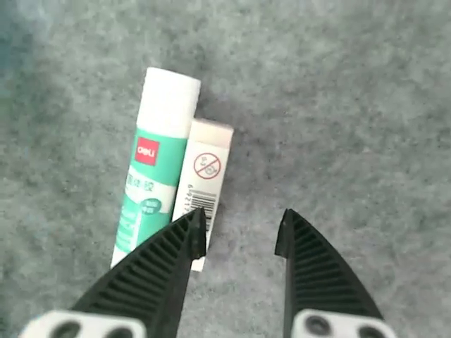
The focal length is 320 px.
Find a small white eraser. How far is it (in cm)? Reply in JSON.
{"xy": [205, 185], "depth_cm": 13.0}
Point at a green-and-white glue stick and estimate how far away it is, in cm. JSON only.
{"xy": [156, 166], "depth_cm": 12.4}
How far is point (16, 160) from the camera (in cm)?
14.1
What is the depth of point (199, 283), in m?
0.151
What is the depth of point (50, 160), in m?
0.141
